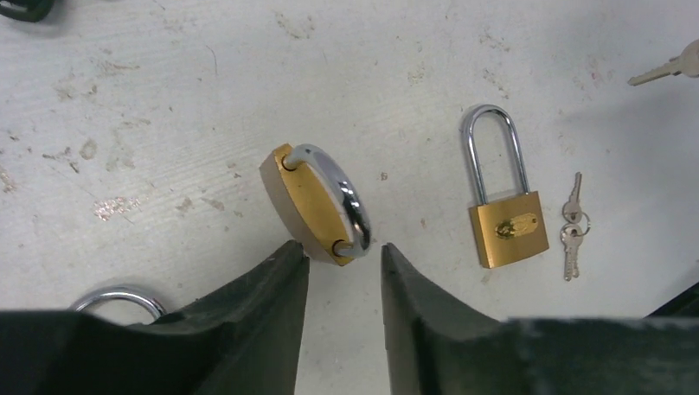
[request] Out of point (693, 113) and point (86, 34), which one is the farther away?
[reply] point (693, 113)
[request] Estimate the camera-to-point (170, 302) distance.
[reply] 0.206 meters
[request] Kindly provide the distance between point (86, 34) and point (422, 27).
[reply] 0.208 meters
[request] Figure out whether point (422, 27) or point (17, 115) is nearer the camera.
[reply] point (17, 115)
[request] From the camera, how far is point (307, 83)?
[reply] 0.240 meters
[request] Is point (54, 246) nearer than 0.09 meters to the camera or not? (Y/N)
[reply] N
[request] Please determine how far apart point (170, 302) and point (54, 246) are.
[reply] 0.064 meters
